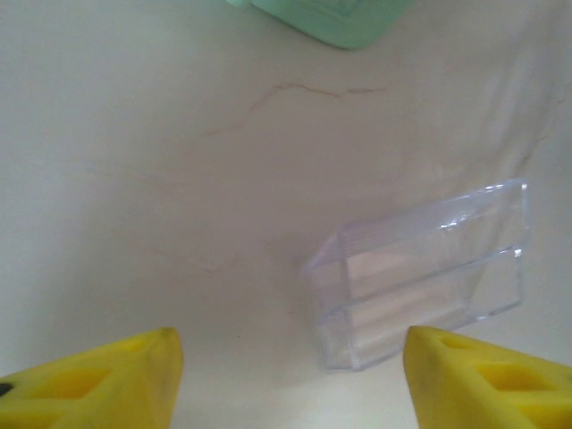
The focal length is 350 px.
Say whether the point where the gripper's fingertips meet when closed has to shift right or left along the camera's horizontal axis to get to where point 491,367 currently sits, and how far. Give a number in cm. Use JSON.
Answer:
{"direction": "right", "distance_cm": 4.0}

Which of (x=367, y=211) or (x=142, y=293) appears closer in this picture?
(x=142, y=293)

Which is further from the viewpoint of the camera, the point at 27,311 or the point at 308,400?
the point at 308,400

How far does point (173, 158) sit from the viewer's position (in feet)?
0.60

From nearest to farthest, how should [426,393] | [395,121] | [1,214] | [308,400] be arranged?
[426,393] → [1,214] → [308,400] → [395,121]

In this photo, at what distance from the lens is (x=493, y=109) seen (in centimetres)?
24.5

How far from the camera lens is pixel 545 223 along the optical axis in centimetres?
25.1

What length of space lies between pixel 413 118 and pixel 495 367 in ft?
0.61

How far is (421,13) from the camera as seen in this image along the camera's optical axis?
234 mm

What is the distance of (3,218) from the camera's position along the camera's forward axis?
16.1cm

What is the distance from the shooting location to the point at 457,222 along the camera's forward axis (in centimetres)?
23.0

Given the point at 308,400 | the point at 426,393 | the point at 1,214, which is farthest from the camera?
the point at 308,400

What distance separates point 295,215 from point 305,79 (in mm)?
81

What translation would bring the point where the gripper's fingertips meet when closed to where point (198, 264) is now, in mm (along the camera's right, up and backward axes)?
(-47, 9, -90)

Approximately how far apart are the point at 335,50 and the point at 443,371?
19.4cm

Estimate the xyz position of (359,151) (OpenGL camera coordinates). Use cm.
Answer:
(4.5, 3.8, -21.4)

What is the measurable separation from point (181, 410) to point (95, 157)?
0.13 metres

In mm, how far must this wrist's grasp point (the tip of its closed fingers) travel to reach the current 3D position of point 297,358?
110

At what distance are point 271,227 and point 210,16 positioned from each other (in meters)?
0.12

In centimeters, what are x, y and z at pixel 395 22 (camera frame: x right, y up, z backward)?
(7.1, 12.5, -22.7)

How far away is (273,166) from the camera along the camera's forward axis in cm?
19.8

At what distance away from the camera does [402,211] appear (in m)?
0.22

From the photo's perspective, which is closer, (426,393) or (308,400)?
(426,393)

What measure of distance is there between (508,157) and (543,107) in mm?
54

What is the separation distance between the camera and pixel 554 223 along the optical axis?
0.25 metres

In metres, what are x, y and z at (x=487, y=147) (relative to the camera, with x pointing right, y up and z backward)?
(0.139, 0.046, -0.242)

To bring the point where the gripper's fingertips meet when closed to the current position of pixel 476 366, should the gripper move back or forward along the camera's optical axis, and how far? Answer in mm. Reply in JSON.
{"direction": "back", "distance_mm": 24}
